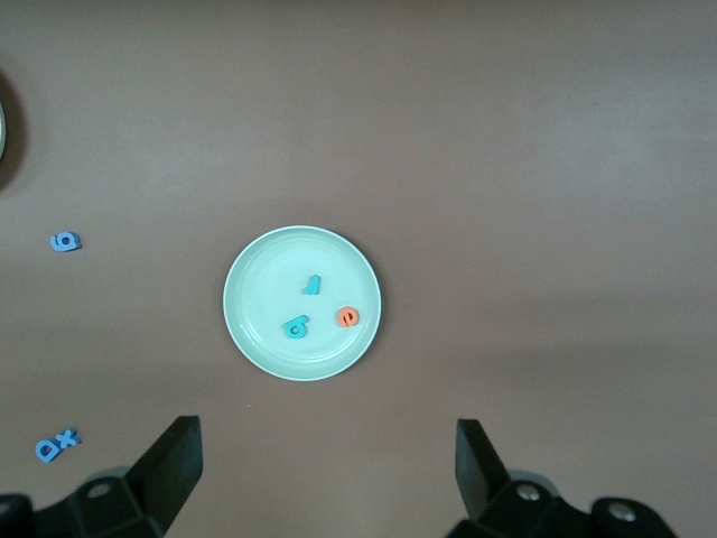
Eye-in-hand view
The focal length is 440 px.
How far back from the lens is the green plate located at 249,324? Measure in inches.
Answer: 22.2 inches
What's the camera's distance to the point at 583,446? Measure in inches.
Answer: 22.7 inches
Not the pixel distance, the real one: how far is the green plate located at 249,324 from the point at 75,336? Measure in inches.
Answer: 9.7 inches
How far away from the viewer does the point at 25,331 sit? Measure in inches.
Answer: 23.2 inches
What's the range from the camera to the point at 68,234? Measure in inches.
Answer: 22.1 inches
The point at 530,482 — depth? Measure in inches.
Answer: 4.2 inches
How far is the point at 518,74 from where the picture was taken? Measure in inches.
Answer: 20.5 inches
